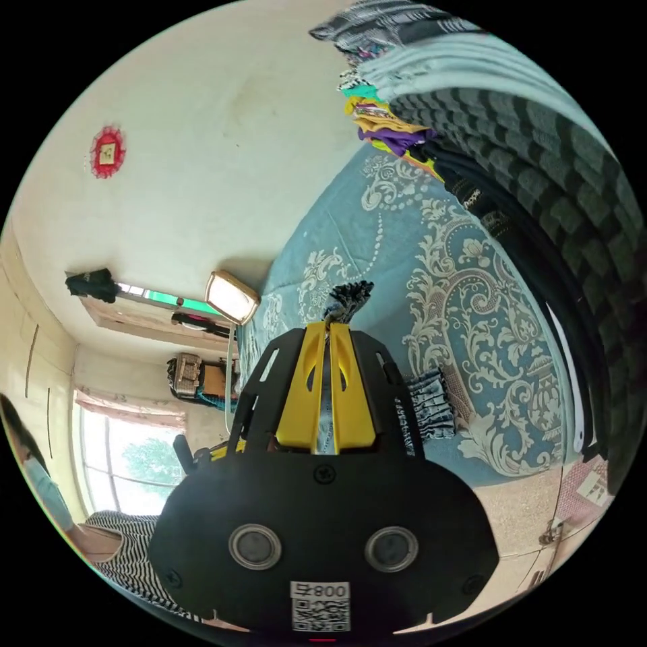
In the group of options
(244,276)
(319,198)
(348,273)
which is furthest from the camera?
(244,276)

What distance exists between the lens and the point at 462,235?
289 mm

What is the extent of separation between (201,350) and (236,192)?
95.30 inches

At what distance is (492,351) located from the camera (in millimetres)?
228

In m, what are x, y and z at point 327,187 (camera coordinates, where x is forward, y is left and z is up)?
(0.795, -0.003, 0.710)

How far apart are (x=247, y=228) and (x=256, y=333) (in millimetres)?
704

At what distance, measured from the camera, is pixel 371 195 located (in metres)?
0.534

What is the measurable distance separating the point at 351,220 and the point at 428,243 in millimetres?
346

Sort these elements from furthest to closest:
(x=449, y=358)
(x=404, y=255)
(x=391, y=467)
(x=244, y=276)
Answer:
(x=244, y=276)
(x=404, y=255)
(x=449, y=358)
(x=391, y=467)

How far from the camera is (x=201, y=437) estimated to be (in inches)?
109.04

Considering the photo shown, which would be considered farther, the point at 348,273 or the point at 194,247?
the point at 194,247

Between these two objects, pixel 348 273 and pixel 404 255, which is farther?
pixel 348 273

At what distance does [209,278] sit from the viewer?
1281mm

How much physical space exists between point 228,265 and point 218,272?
8.7 centimetres

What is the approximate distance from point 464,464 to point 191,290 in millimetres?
1891

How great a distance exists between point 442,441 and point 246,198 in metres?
1.194

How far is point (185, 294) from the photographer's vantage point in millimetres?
1395

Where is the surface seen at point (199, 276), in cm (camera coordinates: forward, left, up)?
(123.8, 98.9, 40.6)

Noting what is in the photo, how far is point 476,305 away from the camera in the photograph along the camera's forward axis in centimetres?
26.3

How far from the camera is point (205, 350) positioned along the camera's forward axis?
2468 millimetres

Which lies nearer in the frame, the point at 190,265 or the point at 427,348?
the point at 427,348

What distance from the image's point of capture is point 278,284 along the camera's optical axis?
1084 millimetres

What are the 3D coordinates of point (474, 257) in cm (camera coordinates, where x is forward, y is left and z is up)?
(27.1, -27.3, 13.3)
